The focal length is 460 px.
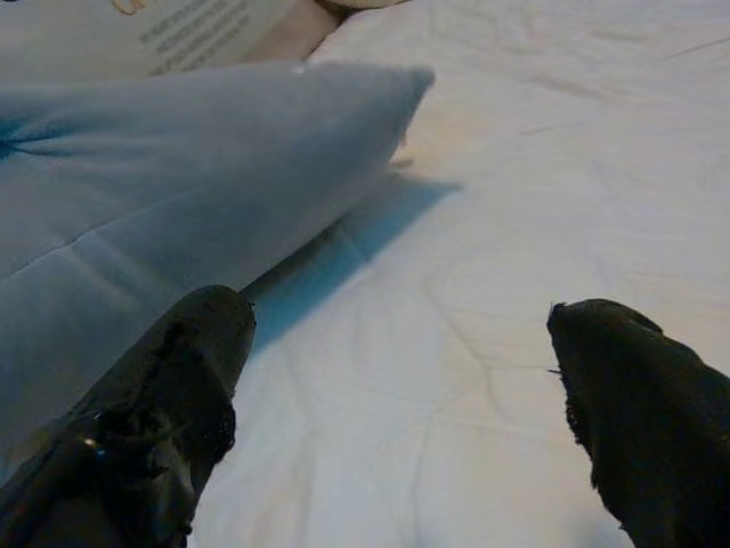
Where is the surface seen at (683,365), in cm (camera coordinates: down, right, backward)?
(1.4, 4.8, -7.0)

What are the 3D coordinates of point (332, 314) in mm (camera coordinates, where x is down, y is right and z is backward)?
(31, -24, -350)

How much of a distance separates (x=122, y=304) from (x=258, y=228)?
95mm

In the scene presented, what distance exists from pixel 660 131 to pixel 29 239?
47.3cm

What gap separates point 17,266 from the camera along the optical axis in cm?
23.4

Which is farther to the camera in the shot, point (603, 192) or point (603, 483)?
point (603, 192)

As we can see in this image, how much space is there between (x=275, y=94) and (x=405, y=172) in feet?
0.628

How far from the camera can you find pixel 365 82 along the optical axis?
1.115ft

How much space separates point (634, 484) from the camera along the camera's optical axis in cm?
7.3

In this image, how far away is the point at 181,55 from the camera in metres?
0.683

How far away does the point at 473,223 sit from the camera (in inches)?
15.10

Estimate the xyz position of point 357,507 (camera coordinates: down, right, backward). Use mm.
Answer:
(122, -4, -242)

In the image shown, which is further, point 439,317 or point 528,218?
point 528,218

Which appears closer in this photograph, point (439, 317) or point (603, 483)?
point (603, 483)

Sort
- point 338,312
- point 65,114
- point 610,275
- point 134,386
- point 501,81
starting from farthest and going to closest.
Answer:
point 501,81 > point 338,312 > point 610,275 > point 65,114 > point 134,386

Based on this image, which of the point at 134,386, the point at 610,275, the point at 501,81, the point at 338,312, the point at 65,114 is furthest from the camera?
the point at 501,81

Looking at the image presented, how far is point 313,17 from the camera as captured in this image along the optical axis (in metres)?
0.976

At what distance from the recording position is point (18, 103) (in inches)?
9.81

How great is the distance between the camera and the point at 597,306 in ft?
0.300

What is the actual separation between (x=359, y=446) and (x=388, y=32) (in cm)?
80.1

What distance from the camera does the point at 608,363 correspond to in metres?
0.080

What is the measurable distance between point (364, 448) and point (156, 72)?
61.2 cm

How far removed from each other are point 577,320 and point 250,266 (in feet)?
0.863
